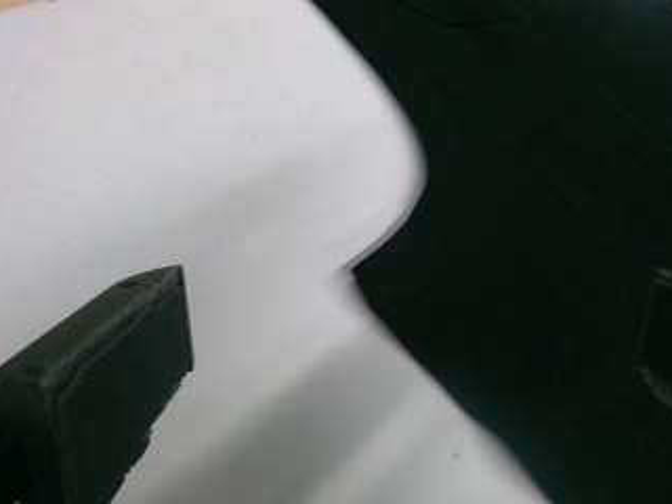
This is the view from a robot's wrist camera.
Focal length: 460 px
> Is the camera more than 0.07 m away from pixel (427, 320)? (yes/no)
Yes.
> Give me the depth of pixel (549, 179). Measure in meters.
0.198 m.
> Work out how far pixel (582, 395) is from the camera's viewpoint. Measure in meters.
0.155 m.
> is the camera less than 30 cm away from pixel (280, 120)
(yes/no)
Yes.
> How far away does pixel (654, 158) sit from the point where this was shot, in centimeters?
21.6 cm.
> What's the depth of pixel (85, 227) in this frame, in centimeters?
16.4 cm.
